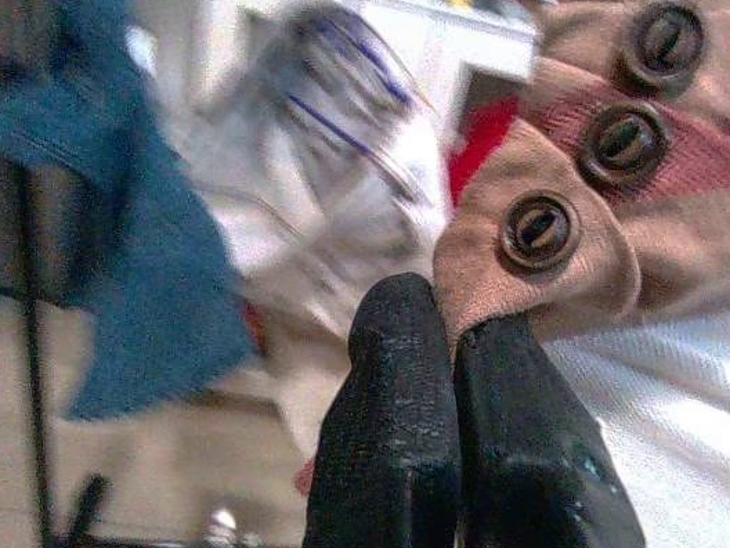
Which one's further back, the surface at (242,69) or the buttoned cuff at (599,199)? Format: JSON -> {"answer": "surface at (242,69)"}
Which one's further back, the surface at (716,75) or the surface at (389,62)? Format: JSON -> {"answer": "surface at (389,62)"}
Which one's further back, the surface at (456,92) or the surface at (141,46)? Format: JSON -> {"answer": "surface at (456,92)"}
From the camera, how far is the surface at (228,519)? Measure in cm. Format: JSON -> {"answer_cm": 92.0}
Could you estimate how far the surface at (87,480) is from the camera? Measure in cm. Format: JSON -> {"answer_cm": 94.2}
